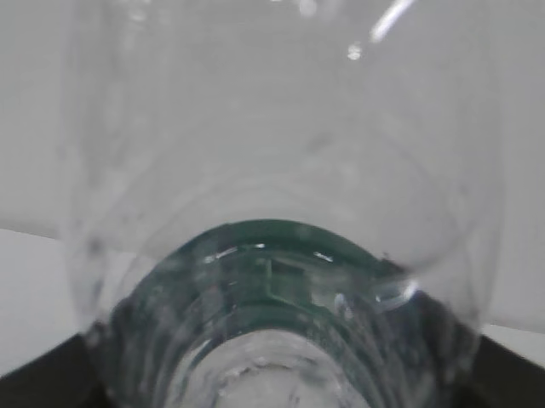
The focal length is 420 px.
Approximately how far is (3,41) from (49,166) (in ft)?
0.420

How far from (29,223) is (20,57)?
0.184 metres

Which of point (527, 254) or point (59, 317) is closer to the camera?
point (59, 317)

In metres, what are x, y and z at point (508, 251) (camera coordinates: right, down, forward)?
(0.256, 0.068, 0.460)

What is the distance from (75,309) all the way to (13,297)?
54 millimetres

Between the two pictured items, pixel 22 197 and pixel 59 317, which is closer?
pixel 59 317

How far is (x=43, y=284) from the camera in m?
0.384

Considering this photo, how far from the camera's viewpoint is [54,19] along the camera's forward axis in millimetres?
394

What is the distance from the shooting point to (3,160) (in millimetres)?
450

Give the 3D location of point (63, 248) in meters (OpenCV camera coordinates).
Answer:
(-0.216, 0.061, 0.432)

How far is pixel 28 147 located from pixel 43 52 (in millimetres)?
103

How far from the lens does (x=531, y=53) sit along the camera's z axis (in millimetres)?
385

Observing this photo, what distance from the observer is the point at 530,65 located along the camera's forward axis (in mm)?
388

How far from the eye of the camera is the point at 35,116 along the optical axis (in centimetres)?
42.9

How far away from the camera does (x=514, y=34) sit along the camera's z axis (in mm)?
381

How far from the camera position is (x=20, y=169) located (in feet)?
1.488
